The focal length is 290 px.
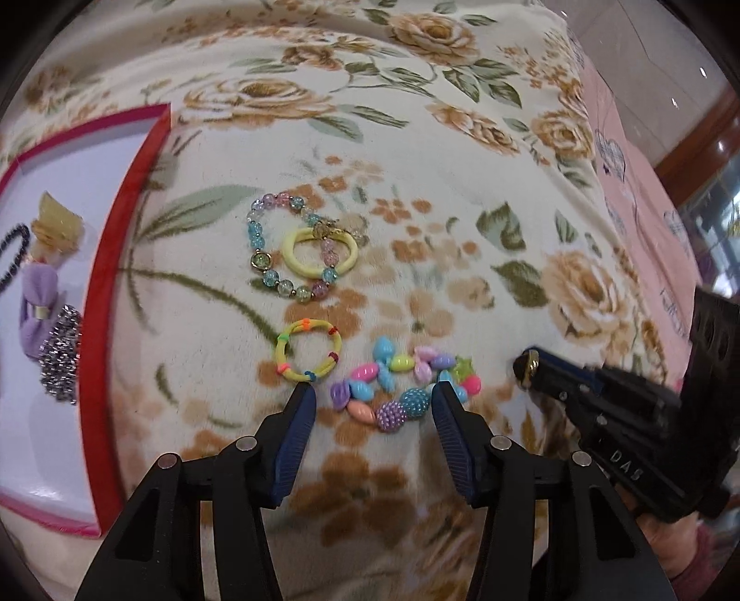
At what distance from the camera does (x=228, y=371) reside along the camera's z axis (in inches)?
4.23

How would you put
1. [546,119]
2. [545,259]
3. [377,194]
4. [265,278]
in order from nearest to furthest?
[265,278] → [377,194] → [545,259] → [546,119]

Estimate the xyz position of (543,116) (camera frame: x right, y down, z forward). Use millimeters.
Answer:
(333, -395, 384)

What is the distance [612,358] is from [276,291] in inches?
10.81

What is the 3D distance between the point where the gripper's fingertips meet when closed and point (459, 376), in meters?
0.044

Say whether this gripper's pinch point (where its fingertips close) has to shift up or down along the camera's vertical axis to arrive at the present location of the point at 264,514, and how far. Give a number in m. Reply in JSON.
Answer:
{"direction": "down", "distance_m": 0.040}

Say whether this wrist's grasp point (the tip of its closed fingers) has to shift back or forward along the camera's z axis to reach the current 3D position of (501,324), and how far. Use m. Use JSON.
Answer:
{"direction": "forward", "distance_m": 0.035}

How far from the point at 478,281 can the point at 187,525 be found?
0.621 feet

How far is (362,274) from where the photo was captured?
15.3 cm

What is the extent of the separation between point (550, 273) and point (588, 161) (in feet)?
1.343

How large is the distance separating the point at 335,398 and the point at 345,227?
0.326 ft

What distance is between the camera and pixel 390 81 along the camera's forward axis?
0.283 m

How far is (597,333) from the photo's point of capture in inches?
7.68

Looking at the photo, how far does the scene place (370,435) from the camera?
4.37 inches

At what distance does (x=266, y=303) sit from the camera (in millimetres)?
129

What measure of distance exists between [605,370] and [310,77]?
1.277 ft

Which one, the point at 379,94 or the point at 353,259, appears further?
the point at 379,94

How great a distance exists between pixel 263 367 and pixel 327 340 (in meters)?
0.032

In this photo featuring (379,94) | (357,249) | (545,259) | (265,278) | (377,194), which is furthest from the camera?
(379,94)

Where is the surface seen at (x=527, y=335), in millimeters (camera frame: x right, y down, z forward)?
(100, 12, 168)

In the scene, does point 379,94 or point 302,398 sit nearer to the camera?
point 302,398

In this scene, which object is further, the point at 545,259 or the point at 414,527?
the point at 545,259

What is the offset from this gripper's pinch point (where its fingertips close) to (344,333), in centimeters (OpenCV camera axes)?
(-1.4, -2.7, 0.4)

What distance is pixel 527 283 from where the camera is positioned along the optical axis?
0.191 metres

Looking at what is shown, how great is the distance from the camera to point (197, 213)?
0.135m

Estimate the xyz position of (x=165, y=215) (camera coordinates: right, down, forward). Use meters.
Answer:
(-0.125, -0.060, 0.128)

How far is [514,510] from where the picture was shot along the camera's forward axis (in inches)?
1.94
